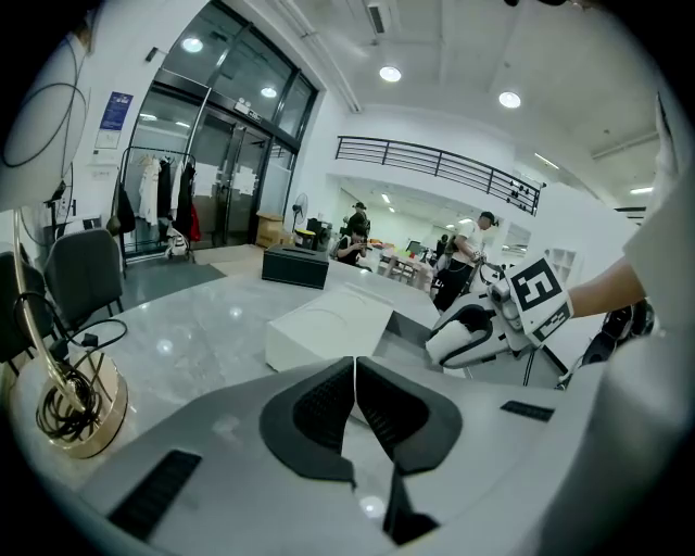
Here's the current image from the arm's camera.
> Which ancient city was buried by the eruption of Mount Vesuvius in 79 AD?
Pompeii, along with nearby Herculaneum.
> How big is the depth gap between point (428, 134) and point (261, 174)?
0.6 metres
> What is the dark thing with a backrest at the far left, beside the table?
It's a dark chair.
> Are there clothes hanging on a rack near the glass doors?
Yes, several garments are hanging there.
> Which is nearer to the camera, would you say: point (223, 355) or point (264, 308)?
point (223, 355)
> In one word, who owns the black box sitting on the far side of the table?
Unknown
